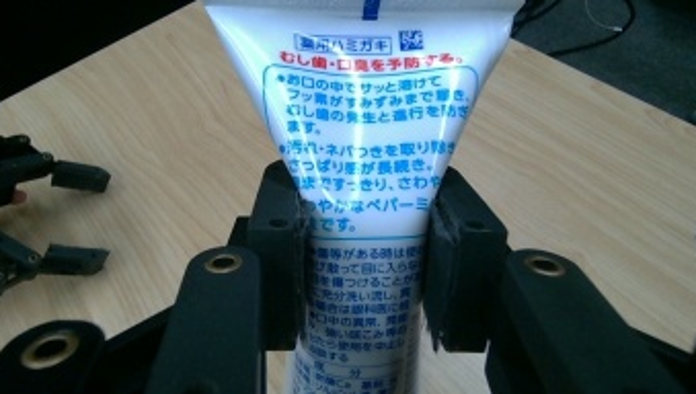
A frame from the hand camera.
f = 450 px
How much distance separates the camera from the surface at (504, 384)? 7.5cm
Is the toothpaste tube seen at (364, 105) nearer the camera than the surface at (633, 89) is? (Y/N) Y
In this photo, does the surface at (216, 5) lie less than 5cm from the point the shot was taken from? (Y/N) N
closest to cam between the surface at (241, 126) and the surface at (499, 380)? The surface at (499, 380)
